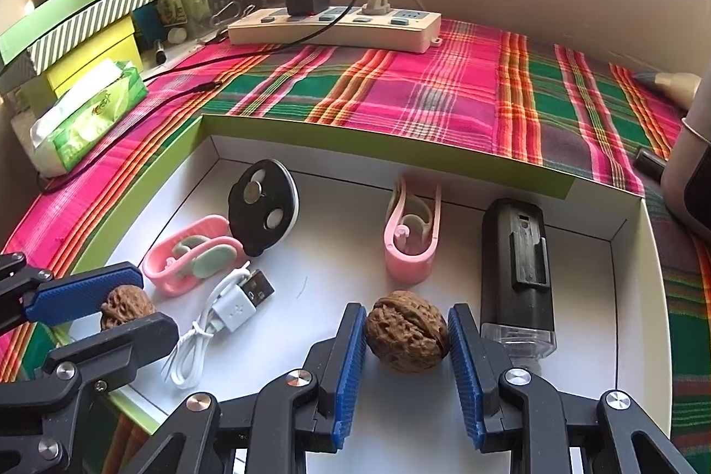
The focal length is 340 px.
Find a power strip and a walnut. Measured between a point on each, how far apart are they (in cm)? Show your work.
Power strip: pixel (401, 30), depth ~ 28.2 cm
Walnut: pixel (405, 330), depth ~ 10.4 cm
Gap in the image plane ~ 22.0 cm
Depth gap = 28.2 - 10.4 = 17.8 cm
Straight-line distance = sqrt(gap in the image plane**2 + depth gap**2) = sqrt(22.0**2 + 17.8**2) = 28.3 cm
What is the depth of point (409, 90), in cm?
24.1
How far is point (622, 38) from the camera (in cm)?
33.7
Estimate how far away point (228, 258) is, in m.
0.135
